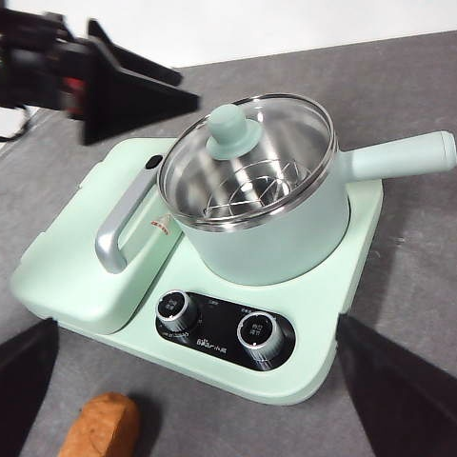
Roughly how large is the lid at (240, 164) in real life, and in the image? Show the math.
Physical size ≈ 15.1 cm
Edge pixels: (165, 201), (330, 121)
Apparent size = √((330 − 165)² + (201 − 121)²) = 183 px
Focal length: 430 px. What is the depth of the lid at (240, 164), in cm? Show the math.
Distance = focal length × physical size / apparent size = 430 × 15.1 / 183 = 35.5 cm
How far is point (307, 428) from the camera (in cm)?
34.5
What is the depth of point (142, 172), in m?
0.445
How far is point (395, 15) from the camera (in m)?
0.631
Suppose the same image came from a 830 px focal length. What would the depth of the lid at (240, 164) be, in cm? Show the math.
Distance = focal length × physical size / apparent size = 830 × 15.1 / 183 = 68.5 cm
